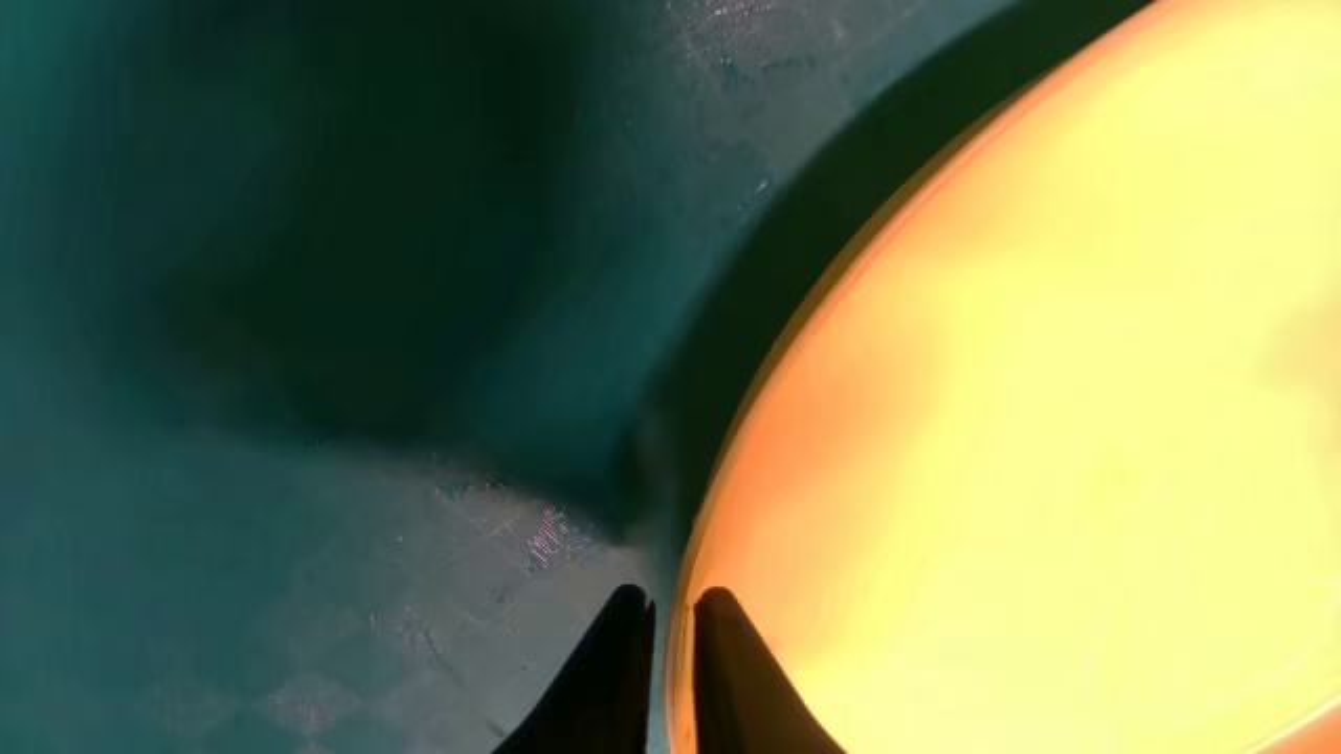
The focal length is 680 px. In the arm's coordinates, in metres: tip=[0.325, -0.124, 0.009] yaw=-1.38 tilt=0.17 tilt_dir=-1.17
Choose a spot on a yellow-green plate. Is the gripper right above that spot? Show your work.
Yellow-green plate: pixel (1006, 378)
Going straight down, the gripper lands at: (654, 556)
Error right in the image ≈ 0.054 m
Error up in the image ≈ 0.028 m
Image right, in the arm's axes = (cos(yaw), sin(yaw)) = (cos(-1.38), sin(-1.38)) = (0.190, -0.982)
Image up, in the arm's axes = (-sin(yaw), cos(yaw)) = (0.982, 0.190)
Move = error right · image right + error up · image up = 0.054 · (0.190, -0.982) + 0.028 · (0.982, 0.190) = (0.038, -0.048) m
New position = tip + move = (0.325, -0.124) + (0.038, -0.048) = (0.363, -0.172) m
Length of the move = √(0.038² + (-0.048)²) = 0.061 m
Lined up (within 0.02 m)? 0.061 ≥ 0.02, so no
